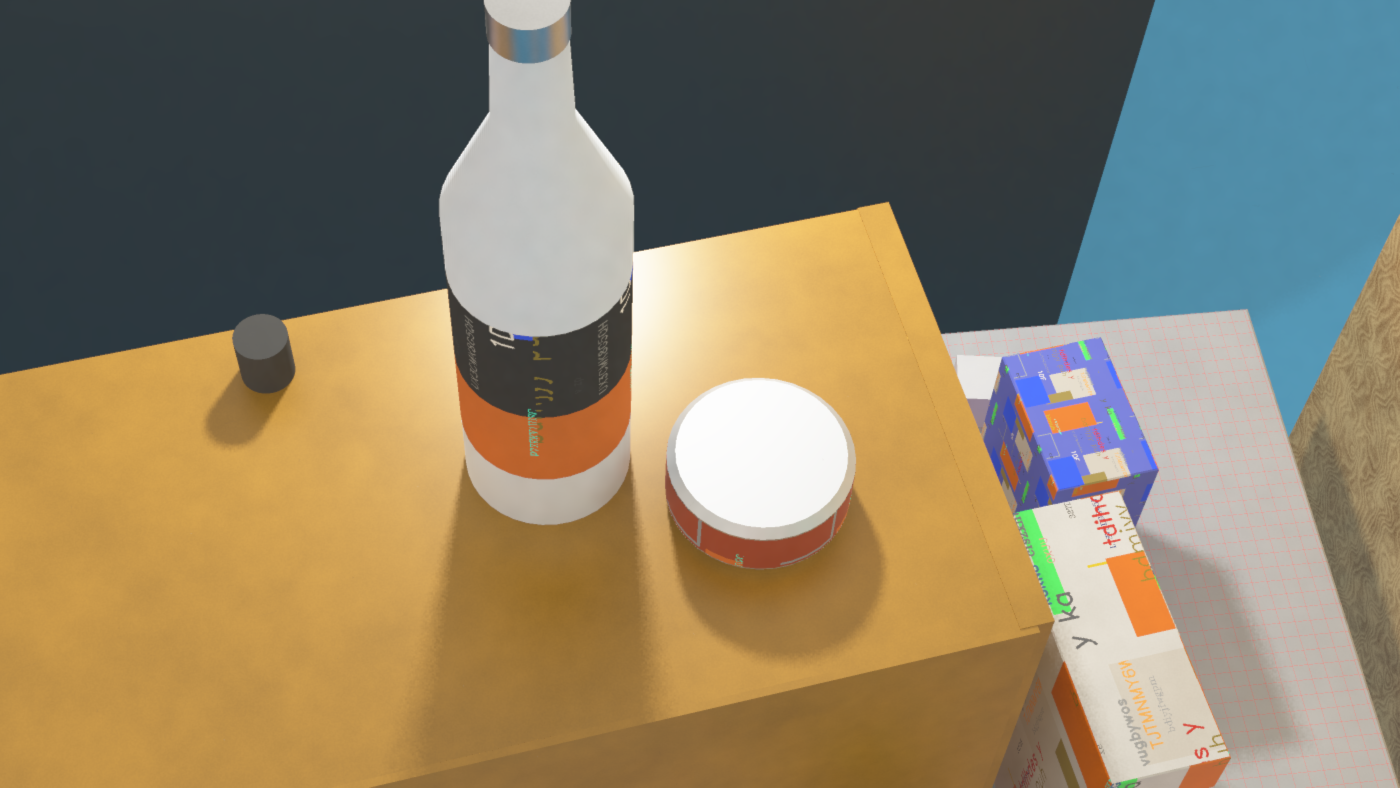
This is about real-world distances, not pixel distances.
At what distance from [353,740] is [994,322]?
3.817 feet

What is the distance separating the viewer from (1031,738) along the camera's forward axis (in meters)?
1.174

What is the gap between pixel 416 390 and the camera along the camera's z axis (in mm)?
1014

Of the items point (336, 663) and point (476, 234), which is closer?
point (476, 234)

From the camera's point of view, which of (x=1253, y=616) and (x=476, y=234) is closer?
(x=476, y=234)

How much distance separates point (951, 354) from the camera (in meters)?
1.434

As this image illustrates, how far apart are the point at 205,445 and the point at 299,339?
0.232 ft

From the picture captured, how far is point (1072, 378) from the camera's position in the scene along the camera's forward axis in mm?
1221

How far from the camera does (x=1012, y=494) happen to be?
126.0cm

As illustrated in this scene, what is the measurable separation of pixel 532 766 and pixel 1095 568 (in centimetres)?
34.5

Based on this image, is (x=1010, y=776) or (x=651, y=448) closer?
(x=651, y=448)

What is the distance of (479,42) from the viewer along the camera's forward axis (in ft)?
5.202

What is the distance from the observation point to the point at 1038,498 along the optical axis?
1.214 meters

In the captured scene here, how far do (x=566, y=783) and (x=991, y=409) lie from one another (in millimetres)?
420

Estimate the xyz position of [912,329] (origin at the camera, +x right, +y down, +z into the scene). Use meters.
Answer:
(0.103, -0.031, 1.043)

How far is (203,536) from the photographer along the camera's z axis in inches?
38.08

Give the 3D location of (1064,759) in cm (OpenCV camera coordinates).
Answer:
(19.0, 19.0, 112.3)

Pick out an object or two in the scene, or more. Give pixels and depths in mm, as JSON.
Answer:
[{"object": "box", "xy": [1107, 665], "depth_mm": 1092}, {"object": "cap", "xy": [264, 353], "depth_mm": 988}]
